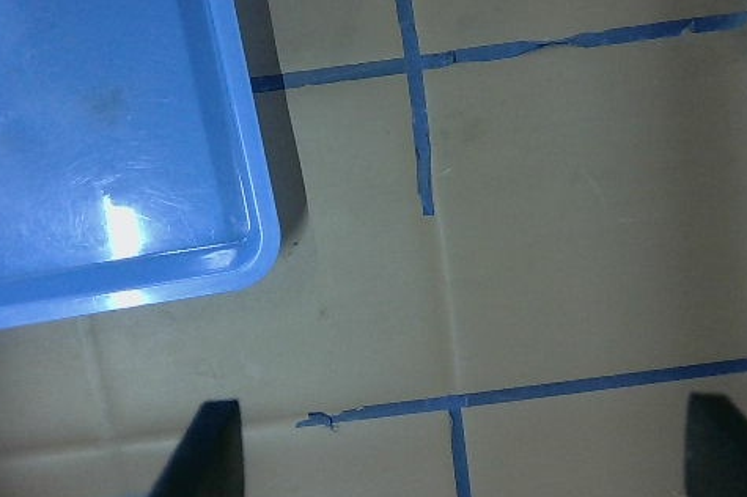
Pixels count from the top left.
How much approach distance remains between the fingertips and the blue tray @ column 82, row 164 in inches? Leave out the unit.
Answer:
12.7
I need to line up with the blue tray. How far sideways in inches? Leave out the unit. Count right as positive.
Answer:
-8.9
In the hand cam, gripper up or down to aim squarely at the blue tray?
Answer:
up
